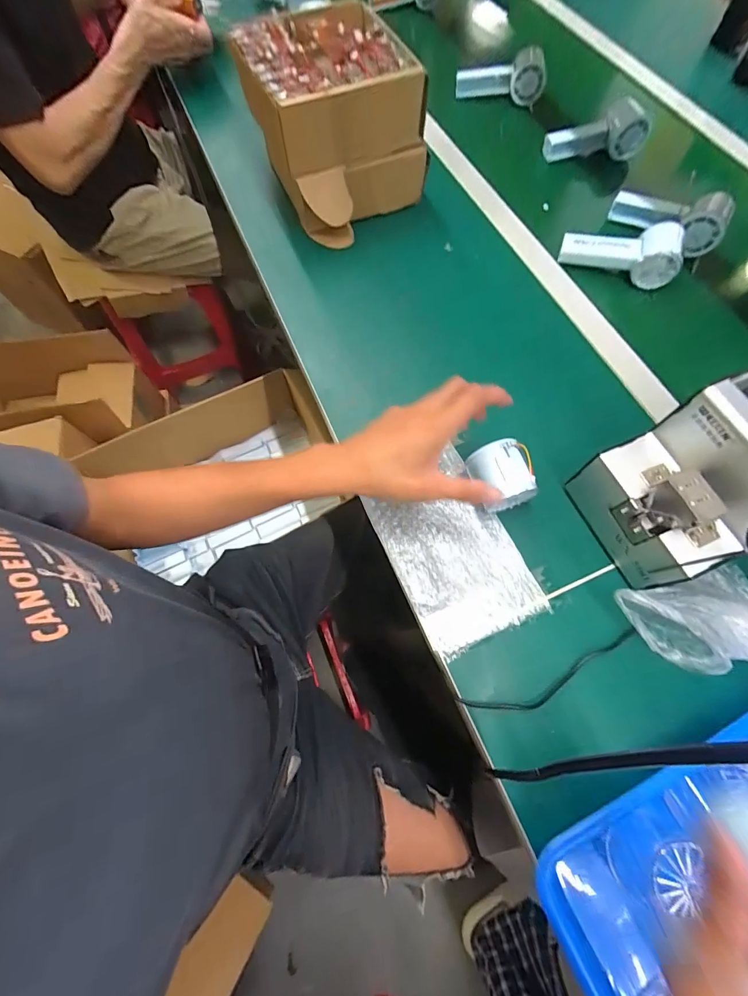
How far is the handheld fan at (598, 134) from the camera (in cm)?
61.9
